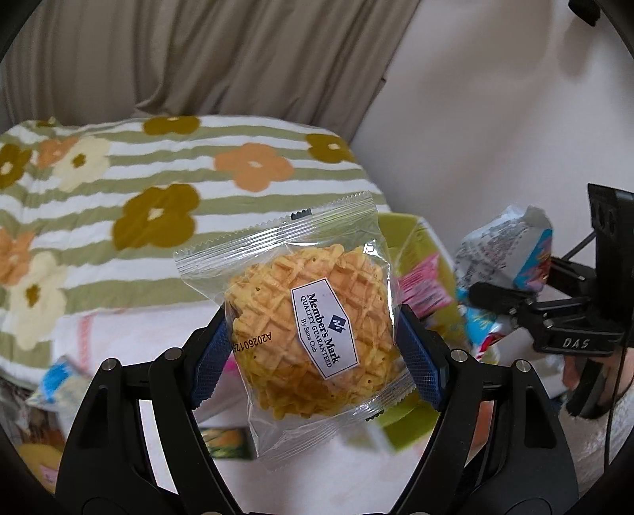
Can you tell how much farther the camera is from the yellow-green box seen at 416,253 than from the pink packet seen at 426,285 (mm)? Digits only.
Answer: 81
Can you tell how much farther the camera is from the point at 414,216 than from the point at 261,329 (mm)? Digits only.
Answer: 325
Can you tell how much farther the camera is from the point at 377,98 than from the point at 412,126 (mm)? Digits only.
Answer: 165
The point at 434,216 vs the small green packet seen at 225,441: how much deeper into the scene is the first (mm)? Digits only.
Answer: 727
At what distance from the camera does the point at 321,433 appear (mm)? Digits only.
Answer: 109
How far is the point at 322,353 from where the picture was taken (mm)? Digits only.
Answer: 93
